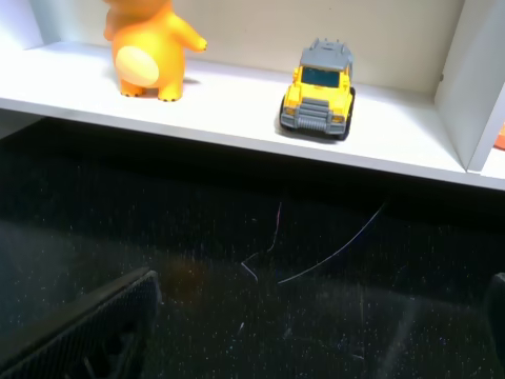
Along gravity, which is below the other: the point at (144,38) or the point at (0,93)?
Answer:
It's the point at (0,93).
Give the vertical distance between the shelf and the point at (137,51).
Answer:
It's 0.051 metres up.
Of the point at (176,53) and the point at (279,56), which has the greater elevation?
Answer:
The point at (176,53) is higher.
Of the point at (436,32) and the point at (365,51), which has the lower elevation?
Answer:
The point at (365,51) is lower.
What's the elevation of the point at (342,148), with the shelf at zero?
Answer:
It's 0.000 metres up.
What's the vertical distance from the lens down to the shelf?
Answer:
It's 0.146 metres up.
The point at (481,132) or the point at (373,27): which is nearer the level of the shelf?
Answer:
The point at (481,132) is lower.
